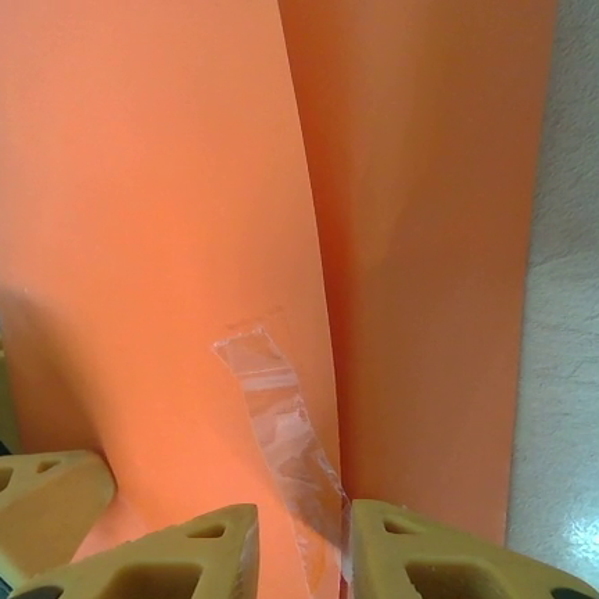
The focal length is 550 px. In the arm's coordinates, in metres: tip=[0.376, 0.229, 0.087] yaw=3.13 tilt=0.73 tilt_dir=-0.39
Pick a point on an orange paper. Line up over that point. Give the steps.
Orange paper: pixel (143, 169)
Spot straight below the gripper: (327, 513)
Error right in the image ≈ -0.045 m
Error up in the image ≈ 0.061 m
Image right, in the arm's axes = (cos(yaw), sin(yaw)) = (cos(3.13), sin(3.13)) = (-1.000, 0.012)
Image up, in the arm's axes = (-sin(yaw), cos(yaw)) = (-0.012, -1.000)
Move = error right × image right + error up × image up = -0.045 × (-1.000, 0.012) + 0.061 × (-0.012, -1.000) = (0.044, -0.062) m
Target = tip + move = (0.376, 0.229) + (0.044, -0.062) = (0.420, 0.167) m
Distance to move = √(0.044² + (-0.062)²) = 0.076 m
Lined up before moving (within 0.02 m)? 0.076 ≥ 0.02, so no
